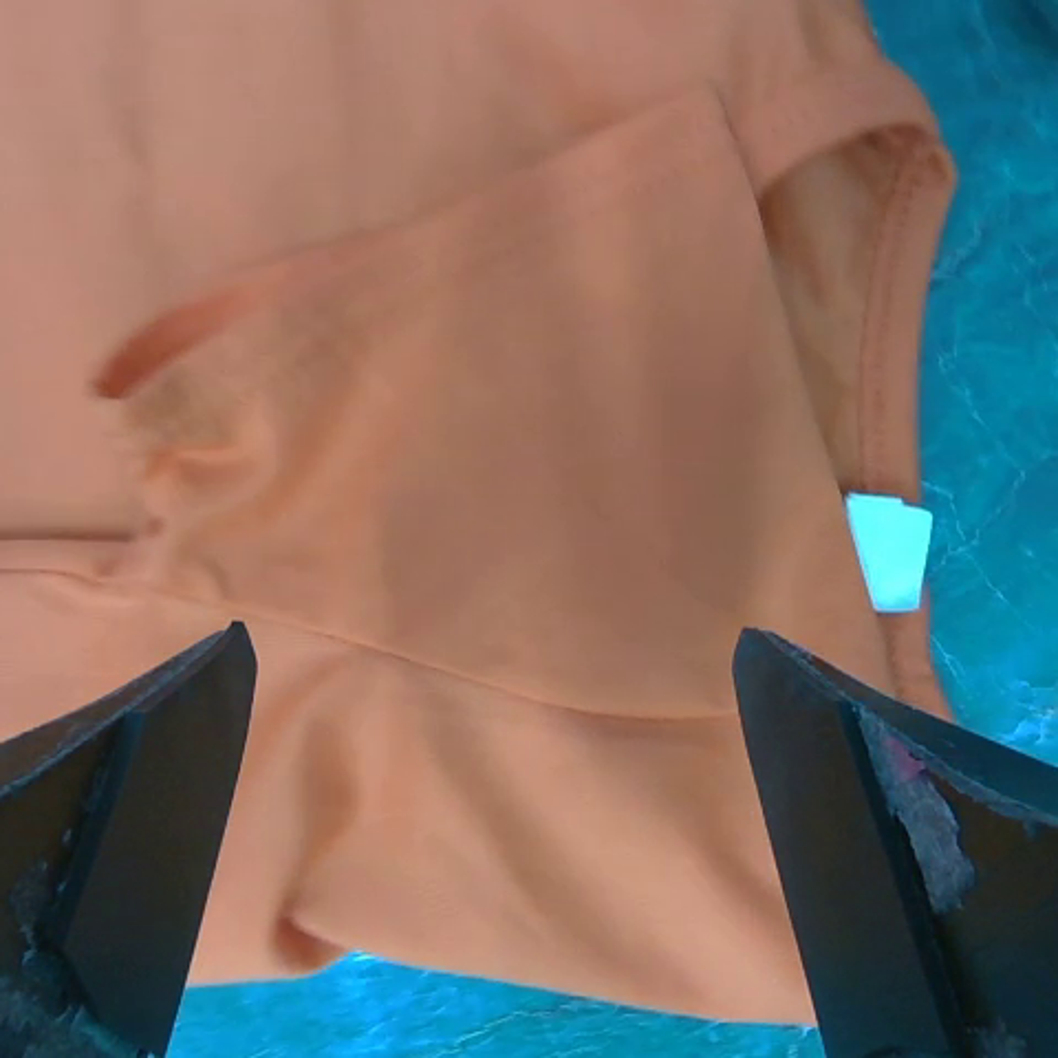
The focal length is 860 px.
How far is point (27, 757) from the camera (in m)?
0.091
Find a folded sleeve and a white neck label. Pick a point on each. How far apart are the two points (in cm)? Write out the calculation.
Folded sleeve: pixel (508, 488), depth: about 20.9 cm
White neck label: pixel (887, 554), depth: about 20.1 cm
Gap across the image: about 9.0 cm
Depth gap = 20.9 - 20.1 = 0.8 cm
Straight-line distance = sqrt(gap across the image^2 + depth gap^2) = sqrt(9.0^2 + 0.8^2) = 9.0 cm
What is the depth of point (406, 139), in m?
0.201
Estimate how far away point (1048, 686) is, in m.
0.204
